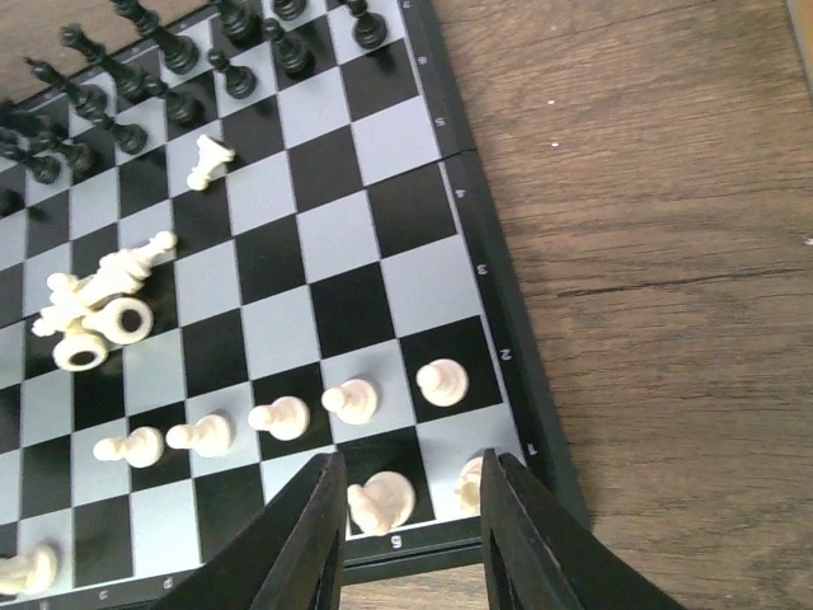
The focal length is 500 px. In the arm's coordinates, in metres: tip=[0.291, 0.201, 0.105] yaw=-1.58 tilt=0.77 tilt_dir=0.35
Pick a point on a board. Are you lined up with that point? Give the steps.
Board: pixel (337, 257)
Spot straight below the gripper: (471, 471)
Error right in the picture ≈ -0.056 m
Error up in the picture ≈ 0.078 m
Picture right, in the arm's axes = (cos(yaw), sin(yaw)) = (cos(-1.58), sin(-1.58)) = (-0.009, -1.000)
Picture up, in the arm's axes = (-sin(yaw), cos(yaw)) = (1.000, -0.009)
Move = error right × picture right + error up × picture up = -0.056 × (-0.009, -1.000) + 0.078 × (1.000, -0.009) = (0.079, 0.055) m
New position = tip + move = (0.291, 0.201) + (0.079, 0.055) = (0.370, 0.256) m
Length of the move = √(0.079² + 0.055²) = 0.096 m
Lined up (within 0.02 m)? 0.096 ≥ 0.02, so no
